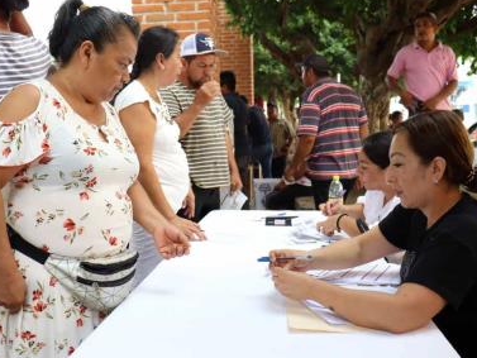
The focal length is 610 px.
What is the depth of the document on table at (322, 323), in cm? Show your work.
Opposite edges: (288, 328), (388, 288)
True span ≈ 26.3 cm
Span in the image = √((388 - 288)² + (328 - 288)²) = 108 px
Distance = focal length · true span / span in the image = 610 · 26.3 / 108 = 148.5 cm
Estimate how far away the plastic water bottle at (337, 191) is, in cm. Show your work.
Opposite edges: (338, 175), (334, 202)
True span ≈ 17.7 cm
Span in the image = √((338 - 334)² + (202 - 175)²) = 27 px
Distance = focal length · true span / span in the image = 610 · 17.7 / 27 = 399.9 cm
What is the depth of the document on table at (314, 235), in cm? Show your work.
Opposite edges: (291, 233), (346, 236)
True span ≈ 22.6 cm
Span in the image = √((346 - 291)² + (236 - 233)²) = 55 px
Distance = focal length · true span / span in the image = 610 · 22.6 / 55 = 250.7 cm
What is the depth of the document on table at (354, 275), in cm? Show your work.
Opposite edges: (307, 272), (399, 272)
True span ≈ 29.2 cm
Span in the image = 399 - 307 = 92 px
Distance = focal length · true span / span in the image = 610 · 29.2 / 92 = 193.6 cm
